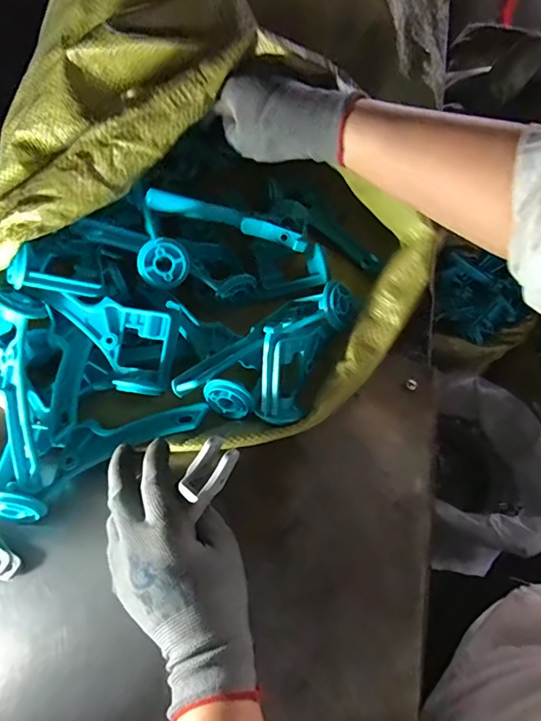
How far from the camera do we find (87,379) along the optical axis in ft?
1.323

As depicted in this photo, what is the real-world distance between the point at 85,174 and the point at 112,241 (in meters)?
0.070

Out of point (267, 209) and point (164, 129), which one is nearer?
point (164, 129)

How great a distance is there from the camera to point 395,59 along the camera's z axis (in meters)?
0.539

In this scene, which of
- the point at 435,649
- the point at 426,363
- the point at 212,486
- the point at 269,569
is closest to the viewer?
the point at 212,486

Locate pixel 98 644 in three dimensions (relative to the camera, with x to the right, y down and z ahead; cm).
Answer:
(-12.1, 20.0, 31.7)

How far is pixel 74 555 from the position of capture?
0.346 meters

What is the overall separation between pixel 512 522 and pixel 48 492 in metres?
0.531

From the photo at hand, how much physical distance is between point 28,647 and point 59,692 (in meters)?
0.038

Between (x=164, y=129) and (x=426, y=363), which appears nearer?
(x=164, y=129)

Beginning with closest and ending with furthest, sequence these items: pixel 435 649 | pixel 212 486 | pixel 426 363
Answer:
pixel 212 486 < pixel 426 363 < pixel 435 649

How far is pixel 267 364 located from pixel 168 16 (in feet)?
1.136

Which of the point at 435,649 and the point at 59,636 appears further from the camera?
the point at 435,649

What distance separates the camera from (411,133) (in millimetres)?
315

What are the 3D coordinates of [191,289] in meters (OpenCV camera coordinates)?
(-0.083, -0.074, 0.472)

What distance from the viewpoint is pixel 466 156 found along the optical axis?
301 mm

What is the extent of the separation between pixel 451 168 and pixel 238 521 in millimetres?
301

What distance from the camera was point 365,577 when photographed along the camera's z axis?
346mm

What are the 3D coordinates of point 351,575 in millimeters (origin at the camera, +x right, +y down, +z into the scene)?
(63, 166, 347)

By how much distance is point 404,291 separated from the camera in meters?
0.381

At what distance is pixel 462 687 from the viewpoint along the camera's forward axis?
13.72 inches

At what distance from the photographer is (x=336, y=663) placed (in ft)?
1.055

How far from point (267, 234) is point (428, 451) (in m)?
0.260
